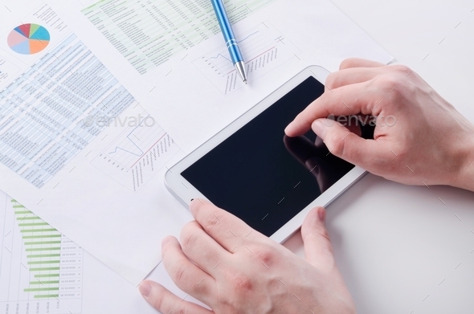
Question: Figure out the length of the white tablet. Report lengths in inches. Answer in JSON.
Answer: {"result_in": 7.7}

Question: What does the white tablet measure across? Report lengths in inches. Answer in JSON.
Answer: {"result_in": 4.9}

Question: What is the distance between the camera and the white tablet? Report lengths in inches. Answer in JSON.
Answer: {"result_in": 26.0}

